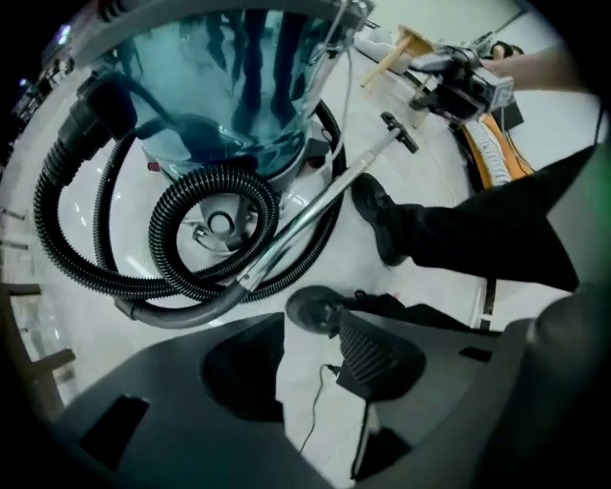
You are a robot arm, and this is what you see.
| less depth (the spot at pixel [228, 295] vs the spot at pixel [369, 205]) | The spot at pixel [228, 295] |
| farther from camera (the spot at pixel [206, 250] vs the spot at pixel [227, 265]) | The spot at pixel [206, 250] |
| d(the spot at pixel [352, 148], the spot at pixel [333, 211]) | 13in |
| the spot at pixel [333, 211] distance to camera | 12in |
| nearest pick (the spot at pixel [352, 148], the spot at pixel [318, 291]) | The spot at pixel [318, 291] |
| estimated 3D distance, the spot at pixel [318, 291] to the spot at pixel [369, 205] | 10in |
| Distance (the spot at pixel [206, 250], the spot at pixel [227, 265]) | 4in |
